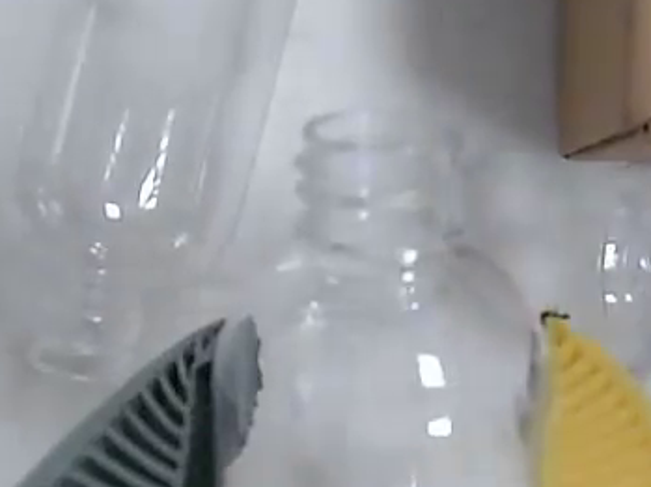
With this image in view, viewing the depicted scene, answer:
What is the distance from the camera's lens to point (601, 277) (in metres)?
0.176

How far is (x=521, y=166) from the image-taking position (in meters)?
0.178

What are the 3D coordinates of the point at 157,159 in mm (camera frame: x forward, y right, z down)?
(183, -36, -18)

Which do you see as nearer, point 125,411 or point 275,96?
point 125,411

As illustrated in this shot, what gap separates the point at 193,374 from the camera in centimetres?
11.3

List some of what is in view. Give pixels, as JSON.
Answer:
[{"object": "clear bottle", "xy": [375, 165]}]

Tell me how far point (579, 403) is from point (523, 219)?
0.246 ft

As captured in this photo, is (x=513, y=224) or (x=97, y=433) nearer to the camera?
(x=97, y=433)

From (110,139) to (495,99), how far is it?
0.274ft

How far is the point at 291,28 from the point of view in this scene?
0.599ft

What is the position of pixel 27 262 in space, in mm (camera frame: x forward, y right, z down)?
(184, -64, 4)

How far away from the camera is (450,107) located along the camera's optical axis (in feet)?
0.589

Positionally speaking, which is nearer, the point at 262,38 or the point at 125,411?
the point at 125,411

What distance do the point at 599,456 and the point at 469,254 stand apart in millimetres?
81

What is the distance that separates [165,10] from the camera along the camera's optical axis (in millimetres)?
184

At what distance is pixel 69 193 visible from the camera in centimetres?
18.4

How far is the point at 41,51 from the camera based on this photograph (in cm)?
18.6

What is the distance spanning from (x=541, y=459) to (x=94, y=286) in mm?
114
